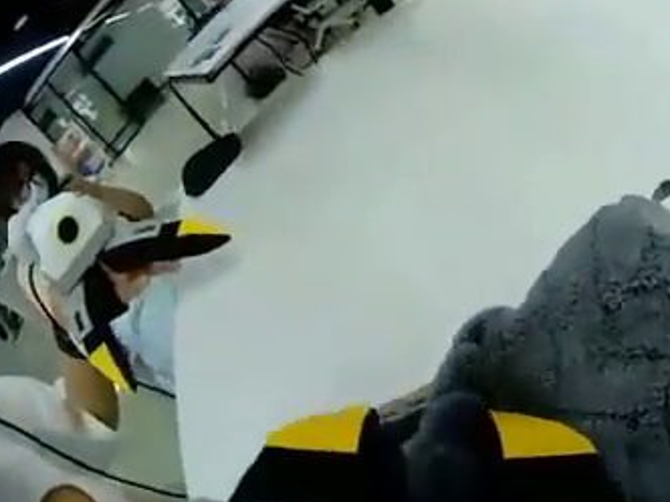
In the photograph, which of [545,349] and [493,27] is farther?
[493,27]

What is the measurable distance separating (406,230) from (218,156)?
13.89 inches

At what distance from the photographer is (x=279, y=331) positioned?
28.6 cm

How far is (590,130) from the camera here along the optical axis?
210 millimetres

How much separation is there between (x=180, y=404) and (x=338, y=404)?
0.163 meters

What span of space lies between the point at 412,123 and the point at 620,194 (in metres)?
0.186

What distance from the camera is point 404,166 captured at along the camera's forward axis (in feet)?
0.987

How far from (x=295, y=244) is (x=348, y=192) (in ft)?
0.188

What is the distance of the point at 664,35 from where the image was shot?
204mm

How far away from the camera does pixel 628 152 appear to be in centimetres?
18.5

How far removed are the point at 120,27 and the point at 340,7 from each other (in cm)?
335.5

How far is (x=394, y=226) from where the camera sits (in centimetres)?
27.1

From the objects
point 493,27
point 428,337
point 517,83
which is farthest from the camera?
point 493,27

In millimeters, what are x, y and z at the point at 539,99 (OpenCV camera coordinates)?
(136, -103, 251)

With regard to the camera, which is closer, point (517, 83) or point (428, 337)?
point (428, 337)

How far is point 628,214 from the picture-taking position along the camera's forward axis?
94mm

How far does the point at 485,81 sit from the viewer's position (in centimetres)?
30.0

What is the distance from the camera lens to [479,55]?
328 millimetres

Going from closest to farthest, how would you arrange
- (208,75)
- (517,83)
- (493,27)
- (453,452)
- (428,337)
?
(453,452) < (428,337) < (517,83) < (493,27) < (208,75)

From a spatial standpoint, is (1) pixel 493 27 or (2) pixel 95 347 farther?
(1) pixel 493 27

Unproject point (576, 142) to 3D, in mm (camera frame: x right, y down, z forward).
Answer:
(139, -63, 213)

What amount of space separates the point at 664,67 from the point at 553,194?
12.7 cm

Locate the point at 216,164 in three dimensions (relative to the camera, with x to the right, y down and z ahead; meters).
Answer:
(-0.155, -0.107, 0.527)
